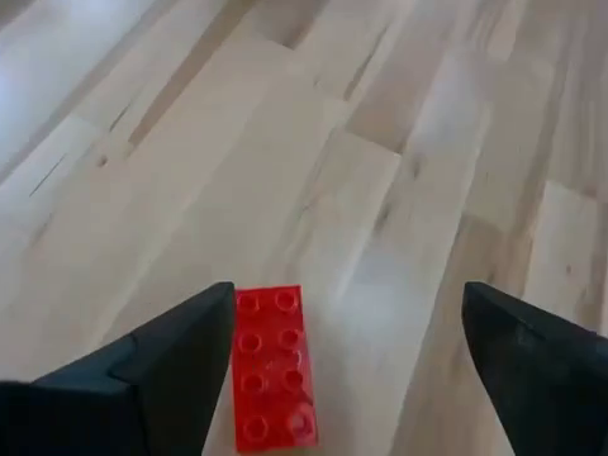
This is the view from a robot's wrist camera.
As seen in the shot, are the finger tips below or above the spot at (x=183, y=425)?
above
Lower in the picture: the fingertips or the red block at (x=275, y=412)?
the red block at (x=275, y=412)
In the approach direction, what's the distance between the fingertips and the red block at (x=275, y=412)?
2.9 cm
